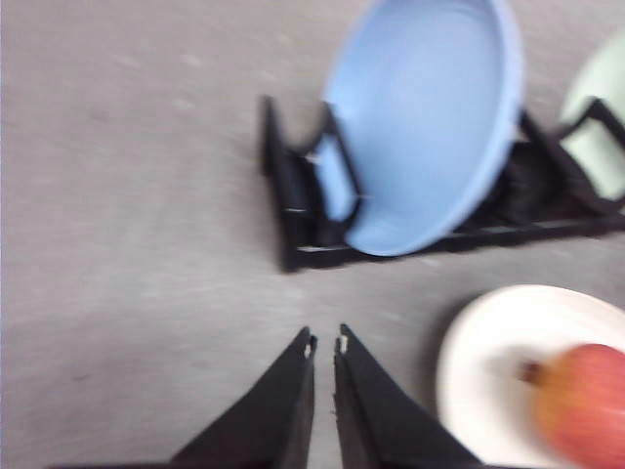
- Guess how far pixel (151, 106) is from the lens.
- Pixel (151, 106) sits about 44.6 cm away.
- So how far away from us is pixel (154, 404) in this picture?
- Approximately 28.4 cm.
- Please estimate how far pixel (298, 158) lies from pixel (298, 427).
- It comes to 32.2 cm.
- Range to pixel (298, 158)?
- Close to 39.0 cm.
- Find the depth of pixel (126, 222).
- 36.1 cm.
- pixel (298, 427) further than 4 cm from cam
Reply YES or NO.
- YES
